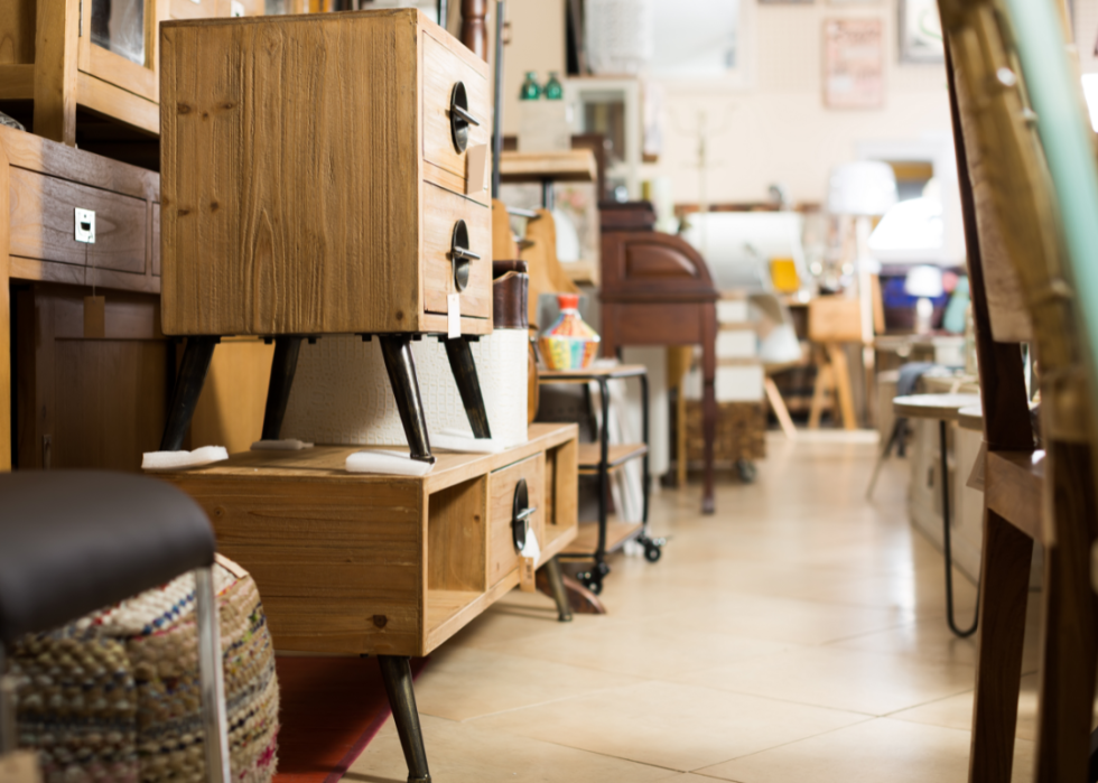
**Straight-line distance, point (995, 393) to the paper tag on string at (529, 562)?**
about 3.2 ft

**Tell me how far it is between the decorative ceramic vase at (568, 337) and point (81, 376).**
about 3.8 ft

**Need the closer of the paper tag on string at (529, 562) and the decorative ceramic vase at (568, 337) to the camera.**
the paper tag on string

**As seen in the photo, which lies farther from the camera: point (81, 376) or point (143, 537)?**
point (81, 376)

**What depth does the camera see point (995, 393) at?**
about 6.1 ft

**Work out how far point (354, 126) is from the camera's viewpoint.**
about 7.1 ft

